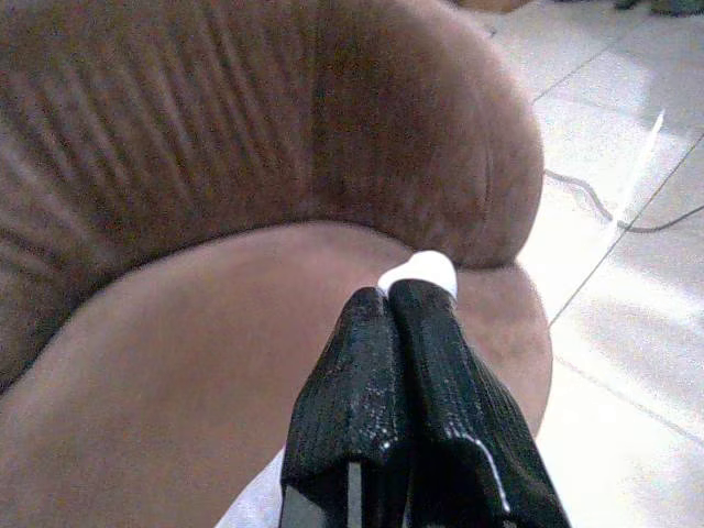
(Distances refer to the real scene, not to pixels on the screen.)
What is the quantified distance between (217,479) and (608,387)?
79.8 centimetres

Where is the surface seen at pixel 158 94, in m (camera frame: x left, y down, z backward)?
(0.267, -0.234, -0.609)

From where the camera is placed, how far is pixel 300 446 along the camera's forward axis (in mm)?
61

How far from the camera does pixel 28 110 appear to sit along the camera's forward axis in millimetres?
564

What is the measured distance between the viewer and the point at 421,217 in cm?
61.5

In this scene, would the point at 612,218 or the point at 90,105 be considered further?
the point at 612,218

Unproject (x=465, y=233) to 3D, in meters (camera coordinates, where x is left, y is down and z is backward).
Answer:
(-0.144, -0.042, -0.587)

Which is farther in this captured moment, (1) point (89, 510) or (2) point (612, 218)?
(2) point (612, 218)

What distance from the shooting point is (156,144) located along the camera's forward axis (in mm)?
627

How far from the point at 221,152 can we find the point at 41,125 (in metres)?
0.22

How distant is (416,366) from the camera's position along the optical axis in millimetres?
67

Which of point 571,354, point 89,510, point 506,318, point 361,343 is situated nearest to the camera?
point 361,343

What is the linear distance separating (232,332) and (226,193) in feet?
0.78

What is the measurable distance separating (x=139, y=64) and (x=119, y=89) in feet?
0.14

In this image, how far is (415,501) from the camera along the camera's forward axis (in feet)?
0.21

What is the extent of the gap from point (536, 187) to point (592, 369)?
1.852 feet

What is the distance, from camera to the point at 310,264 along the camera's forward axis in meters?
0.65

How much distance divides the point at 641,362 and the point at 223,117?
0.93 meters

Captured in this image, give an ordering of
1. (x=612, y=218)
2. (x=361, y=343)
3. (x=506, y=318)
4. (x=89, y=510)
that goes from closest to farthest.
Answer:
(x=361, y=343)
(x=89, y=510)
(x=506, y=318)
(x=612, y=218)

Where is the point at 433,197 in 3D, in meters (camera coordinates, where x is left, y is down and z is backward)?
(-0.101, -0.088, -0.581)

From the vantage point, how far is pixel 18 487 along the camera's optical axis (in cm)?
45.0

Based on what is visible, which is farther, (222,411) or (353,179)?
(353,179)

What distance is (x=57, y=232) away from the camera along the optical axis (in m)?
0.61
